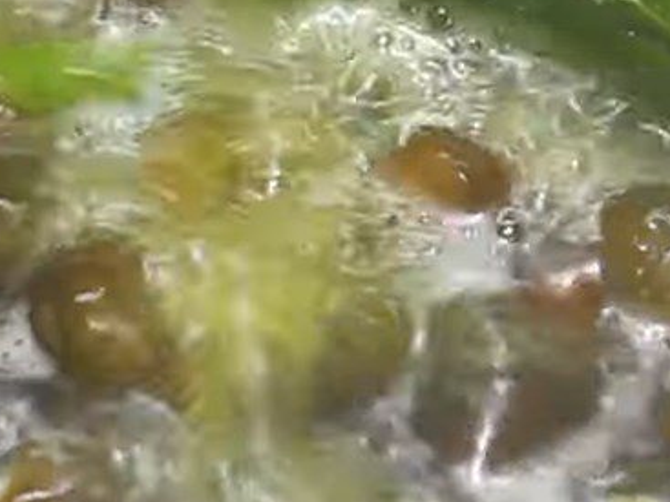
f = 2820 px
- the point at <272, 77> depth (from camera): 0.55 meters
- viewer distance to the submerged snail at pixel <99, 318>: 0.50 meters
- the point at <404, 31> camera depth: 0.55 meters
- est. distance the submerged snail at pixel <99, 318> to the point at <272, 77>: 0.07 meters
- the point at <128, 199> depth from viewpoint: 0.53 meters
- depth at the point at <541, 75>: 0.54 meters
